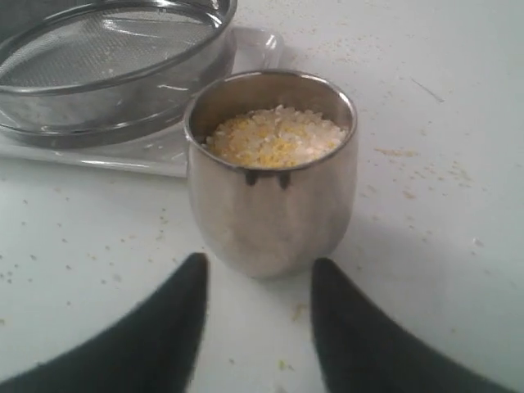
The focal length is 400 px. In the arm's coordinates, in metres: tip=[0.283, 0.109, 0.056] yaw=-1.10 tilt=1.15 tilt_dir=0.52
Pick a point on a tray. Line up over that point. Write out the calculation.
Tray: at (157, 153)
Where the gripper would land: (271, 370)
Offset right in the image ≈ -0.071 m
Offset up in the image ≈ 0.134 m
Image right, in the arm's axes = (cos(yaw), sin(yaw)) = (cos(-1.10), sin(-1.10)) = (0.454, -0.891)
Image up, in the arm's axes = (-sin(yaw), cos(yaw)) = (0.891, 0.454)
Move = offset right · image right + offset up · image up = -0.071 · (0.454, -0.891) + 0.134 · (0.891, 0.454) = (0.087, 0.124) m
New position = tip + move = (0.283, 0.109) + (0.087, 0.124) = (0.370, 0.233) m
Distance to move = √(0.087² + 0.124²) = 0.151 m
Lined up to begin with (within 0.02 m)? 0.151 ≥ 0.02, so no
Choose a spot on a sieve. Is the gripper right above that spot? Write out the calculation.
Sieve: at (97, 73)
Where the gripper would land: (271, 370)
Offset right in the image ≈ -0.140 m
Offset up in the image ≈ 0.238 m
Image right, in the arm's axes = (cos(yaw), sin(yaw)) = (cos(-1.10), sin(-1.10)) = (0.454, -0.891)
Image up, in the arm's axes = (-sin(yaw), cos(yaw)) = (0.891, 0.454)
Move = offset right · image right + offset up · image up = -0.140 · (0.454, -0.891) + 0.238 · (0.891, 0.454) = (0.148, 0.233) m
New position = tip + move = (0.283, 0.109) + (0.148, 0.233) = (0.431, 0.342) m
Distance to move = √(0.148² + 0.233²) = 0.276 m
Lined up (within 0.02 m)? 0.276 ≥ 0.02, so no
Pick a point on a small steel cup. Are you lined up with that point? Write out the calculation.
Small steel cup: at (266, 221)
Where the gripper would land: (271, 370)
Offset right in the image ≈ 0.002 m
Offset up in the image ≈ 0.034 m
Image right, in the arm's axes = (cos(yaw), sin(yaw)) = (cos(-1.10), sin(-1.10)) = (0.454, -0.891)
Image up, in the arm's axes = (-sin(yaw), cos(yaw)) = (0.891, 0.454)
Move = offset right · image right + offset up · image up = 0.002 · (0.454, -0.891) + 0.034 · (0.891, 0.454) = (0.031, 0.014) m
New position = tip + move = (0.283, 0.109) + (0.031, 0.014) = (0.314, 0.123) m
Distance to move = √(0.031² + 0.014²) = 0.034 m
Lined up (within 0.02 m)? 0.034 ≥ 0.02, so no
